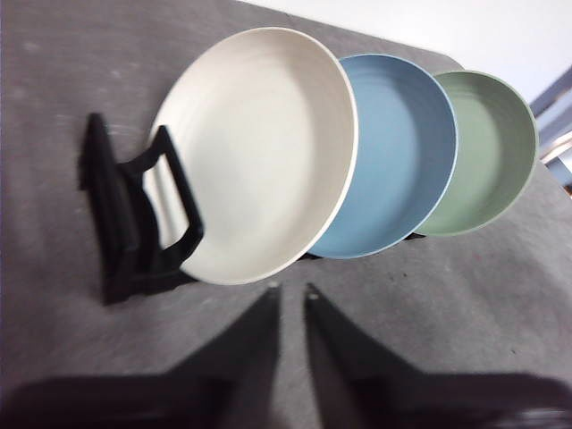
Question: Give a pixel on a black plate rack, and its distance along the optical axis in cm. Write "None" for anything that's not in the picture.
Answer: (116, 223), 26.2 cm

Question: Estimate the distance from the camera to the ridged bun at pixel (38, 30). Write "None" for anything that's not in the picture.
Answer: None

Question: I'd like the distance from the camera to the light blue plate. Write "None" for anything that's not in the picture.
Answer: About 37.7 cm.

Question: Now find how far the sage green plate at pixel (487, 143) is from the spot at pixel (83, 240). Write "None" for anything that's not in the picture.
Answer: About 43.1 cm.

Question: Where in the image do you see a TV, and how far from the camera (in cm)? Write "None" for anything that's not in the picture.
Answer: None

